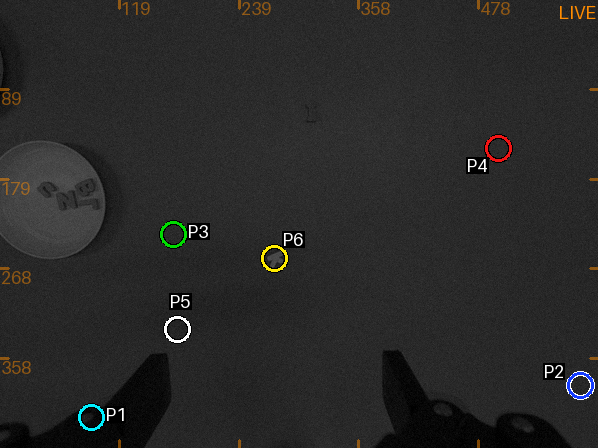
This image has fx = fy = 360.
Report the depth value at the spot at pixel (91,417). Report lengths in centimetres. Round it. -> 10 centimetres.
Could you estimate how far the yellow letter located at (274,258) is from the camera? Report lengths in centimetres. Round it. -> 58 centimetres.
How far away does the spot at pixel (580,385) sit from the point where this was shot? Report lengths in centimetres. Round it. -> 61 centimetres.
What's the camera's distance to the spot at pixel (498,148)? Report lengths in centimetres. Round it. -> 54 centimetres.
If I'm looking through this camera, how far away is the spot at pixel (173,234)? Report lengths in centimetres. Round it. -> 58 centimetres.
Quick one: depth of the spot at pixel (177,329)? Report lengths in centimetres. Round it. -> 61 centimetres.
